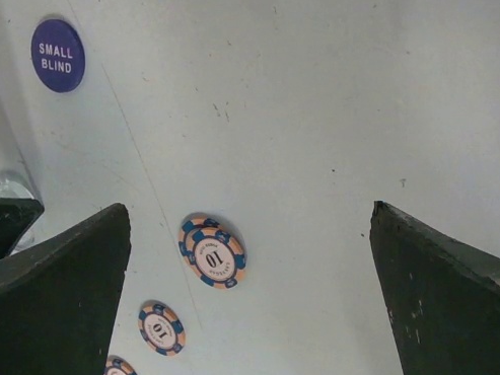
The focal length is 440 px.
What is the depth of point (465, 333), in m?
0.083
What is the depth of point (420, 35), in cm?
18.8
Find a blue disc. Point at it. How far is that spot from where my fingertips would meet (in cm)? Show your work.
Where the fingertips would meet: pixel (249, 210), depth ≈ 14.9 cm
Blue disc: pixel (58, 47), depth ≈ 28.6 cm
Forward = object depth - fingertip depth = 28.6 - 14.9 = 13.7 cm
Right of the fingertips ≈ -12.6 cm
Down from the fingertips ≈ -9.1 cm
Straight-line distance = √(forward² + right² + down²) = √(13.7² + (-12.6)² + (-9.1)²) = 20.7 cm
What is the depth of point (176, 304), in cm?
30.0
